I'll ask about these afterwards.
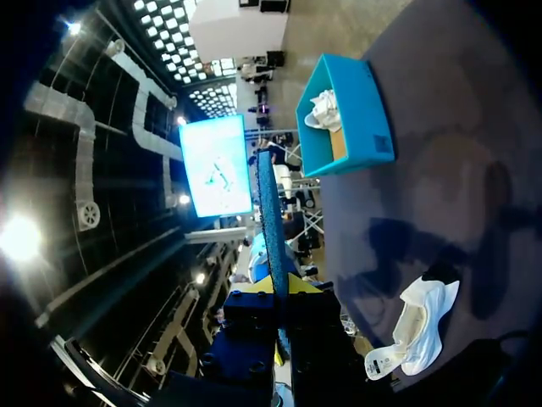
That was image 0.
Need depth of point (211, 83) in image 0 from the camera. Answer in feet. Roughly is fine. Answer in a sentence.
Point (211, 83) in image 0 is at a depth of 18ft.

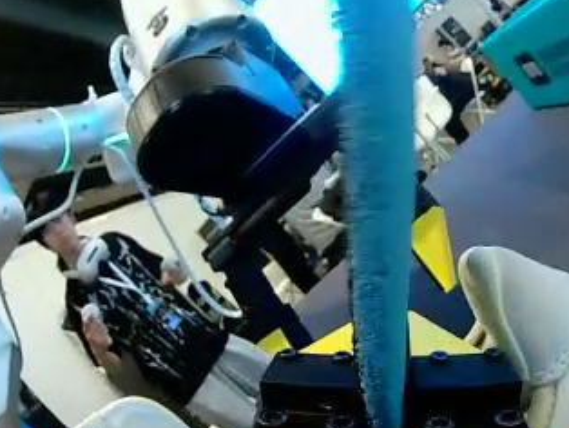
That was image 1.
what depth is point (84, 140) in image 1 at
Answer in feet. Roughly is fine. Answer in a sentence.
Point (84, 140) in image 1 is at a depth of 2ft.

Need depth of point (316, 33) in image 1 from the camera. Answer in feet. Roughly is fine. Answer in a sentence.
The estimated depth of point (316, 33) in image 1 from the camera is 5ft.

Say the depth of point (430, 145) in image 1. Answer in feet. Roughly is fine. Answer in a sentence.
The camera depth at point (430, 145) in image 1 is 8ft.

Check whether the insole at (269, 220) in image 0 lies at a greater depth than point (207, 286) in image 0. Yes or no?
No.

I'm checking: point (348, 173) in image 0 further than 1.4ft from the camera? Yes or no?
Yes.

